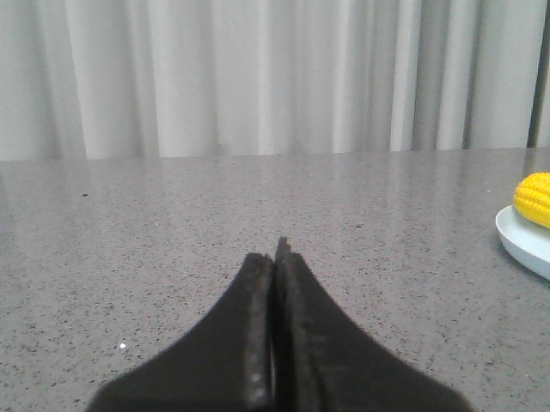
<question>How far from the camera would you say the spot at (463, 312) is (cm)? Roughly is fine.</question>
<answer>29 cm</answer>
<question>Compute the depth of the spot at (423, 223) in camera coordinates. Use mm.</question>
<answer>434 mm</answer>
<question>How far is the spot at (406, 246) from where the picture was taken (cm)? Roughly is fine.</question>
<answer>38 cm</answer>
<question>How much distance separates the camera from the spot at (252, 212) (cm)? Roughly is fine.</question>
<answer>48 cm</answer>
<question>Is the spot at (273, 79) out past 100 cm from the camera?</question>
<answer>No</answer>
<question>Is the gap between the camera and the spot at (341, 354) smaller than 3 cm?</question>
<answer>No</answer>
